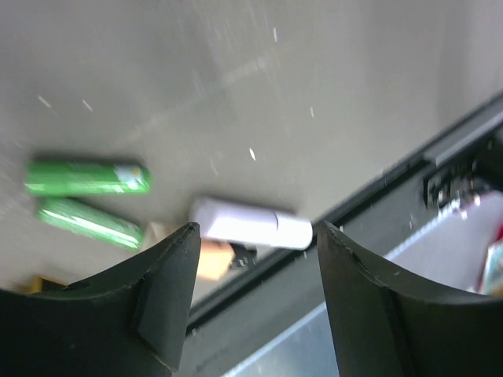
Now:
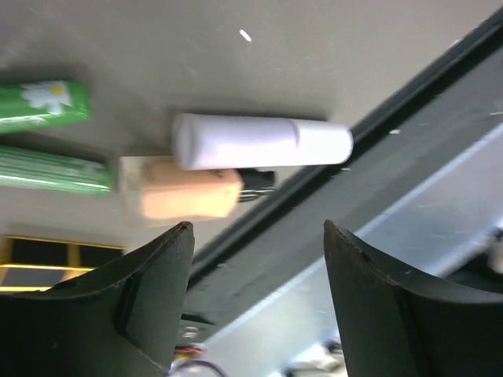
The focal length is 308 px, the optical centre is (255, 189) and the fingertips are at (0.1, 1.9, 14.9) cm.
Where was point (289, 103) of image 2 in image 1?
[271, 199]
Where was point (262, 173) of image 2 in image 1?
[247, 248]
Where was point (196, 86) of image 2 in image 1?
[215, 180]
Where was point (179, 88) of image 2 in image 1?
[205, 180]
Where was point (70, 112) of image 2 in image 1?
[139, 186]
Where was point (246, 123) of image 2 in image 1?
[245, 209]
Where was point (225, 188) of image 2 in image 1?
[222, 255]
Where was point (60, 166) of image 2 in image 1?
[113, 223]
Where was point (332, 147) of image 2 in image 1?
[299, 234]
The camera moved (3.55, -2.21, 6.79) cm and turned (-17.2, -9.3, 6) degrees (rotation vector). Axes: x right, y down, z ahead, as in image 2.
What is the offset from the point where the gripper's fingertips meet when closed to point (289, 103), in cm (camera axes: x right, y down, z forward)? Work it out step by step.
Match in image 1: (271, 199)
Lens distortion: small
Without the rotation = (271, 199) rotated by (17.2, 9.3, -6) degrees = (320, 99)
Parallax in x = 320 - 289 = 31 px
Pixels from centre = 320 - 255 = 65 px
Depth = (focal length · move right - pixels from centre · move ahead) / parallax = (308 · 3.55 - 65 · 6.79) / 31 = (1093.4 - 441.35) / 31 = 652.05 / 31 = 21.0 cm
Right of the camera = (x - centre x) · depth / focal length = (289 - 255) · 21.0 / 308 = 2.3 cm
Down from the camera = (y - centre y) · depth / focal length = (103 - 189) · 21.0 / 308 = -5.9 cm
From the fingertips = (right, down, depth) - fingertips = (2.3, -5.9, 21.0) - (0.1, 1.9, 14.9) = (2.2, -7.8, 6.1) cm
Between the fingers? no
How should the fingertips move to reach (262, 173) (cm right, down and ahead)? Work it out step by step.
Match in image 1: (247, 248)
Lens distortion: small
Without the rotation = (247, 248) rotated by (17.2, 9.3, -6) degrees = (299, 153)
Parallax in x = 299 - 262 = 37 px
Pixels from centre = 299 - 255 = 44 px
Depth = (focal length · move right - pixels from centre · move ahead) / parallax = (308 · 3.55 - 44 · 6.79) / 37 = (1093.4 - 298.76) / 37 = 794.64 / 37 = 21.5 cm
Right of the camera = (x - centre x) · depth / focal length = (262 - 255) · 21.5 / 308 = 0.5 cm
Down from the camera = (y - centre y) · depth / focal length = (173 - 189) · 21.5 / 308 = -1.1 cm
From the fingertips = (right, down, depth) - fingertips = (0.5, -1.1, 21.5) - (0.1, 1.9, 14.9) = (0.4, -3.0, 6.6) cm
Between the fingers? no
